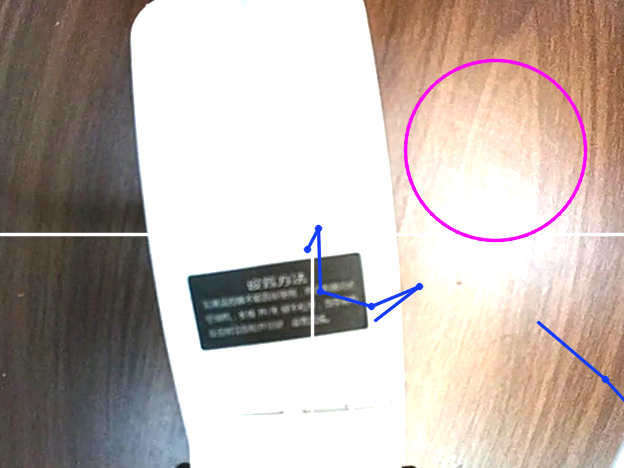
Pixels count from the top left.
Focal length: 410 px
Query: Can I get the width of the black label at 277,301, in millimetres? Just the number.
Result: 16
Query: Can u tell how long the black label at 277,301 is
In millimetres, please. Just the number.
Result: 36
